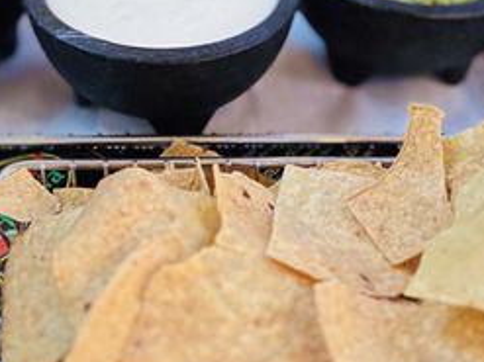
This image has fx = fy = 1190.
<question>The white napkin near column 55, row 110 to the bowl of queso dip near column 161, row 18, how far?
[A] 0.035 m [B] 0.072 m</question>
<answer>[B]</answer>
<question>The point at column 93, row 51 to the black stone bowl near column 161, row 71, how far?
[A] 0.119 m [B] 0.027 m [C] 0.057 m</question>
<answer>[B]</answer>
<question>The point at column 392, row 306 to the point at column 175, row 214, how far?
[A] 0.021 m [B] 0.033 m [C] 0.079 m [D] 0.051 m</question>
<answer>[C]</answer>
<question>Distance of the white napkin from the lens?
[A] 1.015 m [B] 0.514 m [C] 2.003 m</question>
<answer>[B]</answer>
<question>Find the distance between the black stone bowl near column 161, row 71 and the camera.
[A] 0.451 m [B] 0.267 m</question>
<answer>[A]</answer>
